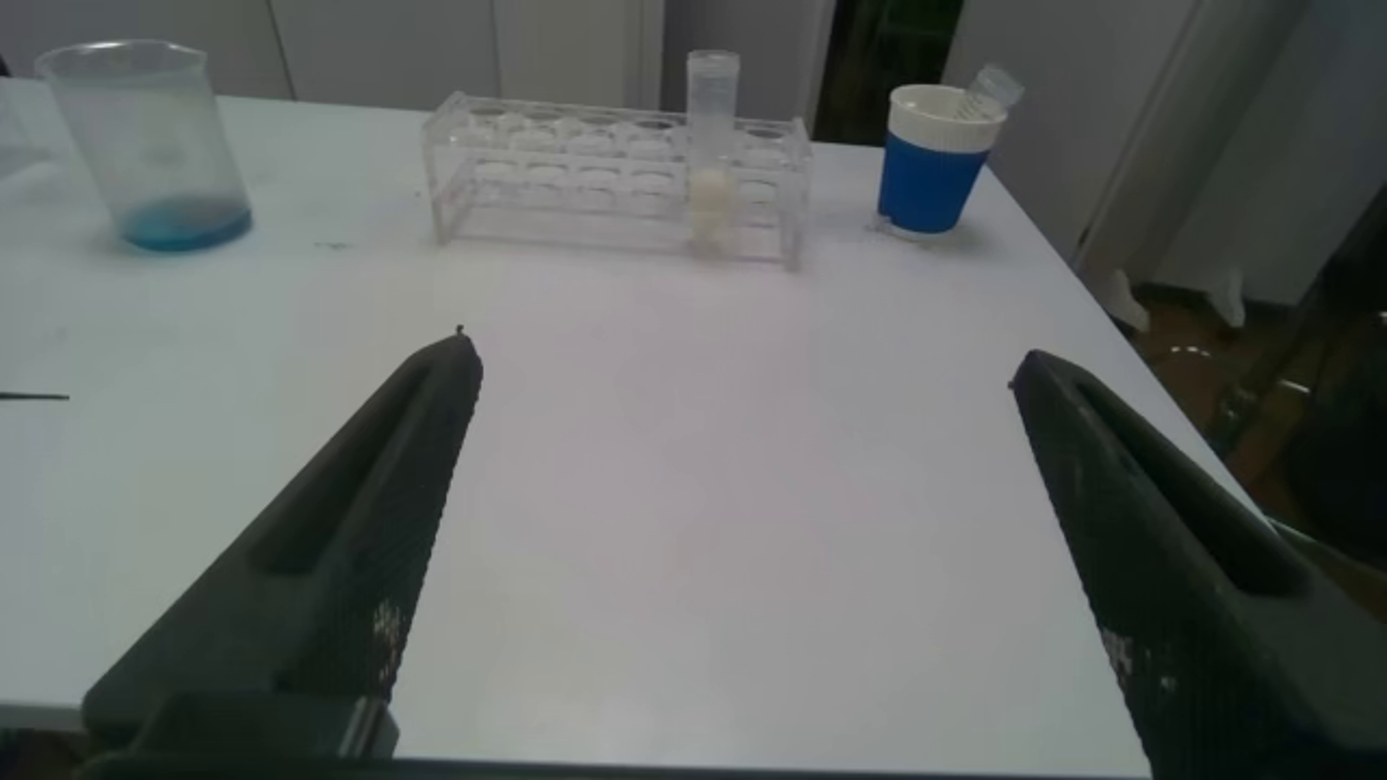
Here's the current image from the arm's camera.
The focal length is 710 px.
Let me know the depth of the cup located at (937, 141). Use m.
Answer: 0.455
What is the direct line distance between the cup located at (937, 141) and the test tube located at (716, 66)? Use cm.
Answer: 15.6
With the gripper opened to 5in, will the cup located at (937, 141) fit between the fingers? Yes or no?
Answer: yes
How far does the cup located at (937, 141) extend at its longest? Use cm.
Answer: 10.2
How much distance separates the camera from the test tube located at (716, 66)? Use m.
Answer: 0.405
